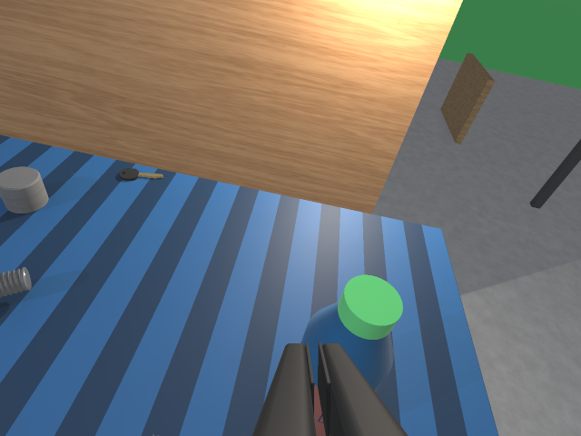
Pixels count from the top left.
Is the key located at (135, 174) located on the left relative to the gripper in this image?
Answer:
Yep.
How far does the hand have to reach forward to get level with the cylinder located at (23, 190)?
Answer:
0.233 m from the fingertips.
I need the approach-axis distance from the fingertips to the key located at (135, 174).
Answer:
The key located at (135, 174) is 0.319 m ahead.
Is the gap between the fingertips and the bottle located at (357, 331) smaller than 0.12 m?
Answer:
Yep.
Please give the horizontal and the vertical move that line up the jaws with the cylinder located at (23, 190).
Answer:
Correction is 0.266 m left and 0.063 m up.
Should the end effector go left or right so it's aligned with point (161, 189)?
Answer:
Left for point (161, 189).
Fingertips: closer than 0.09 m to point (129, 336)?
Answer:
Nope.
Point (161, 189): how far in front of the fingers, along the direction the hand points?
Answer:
Roughly 0.311 m.
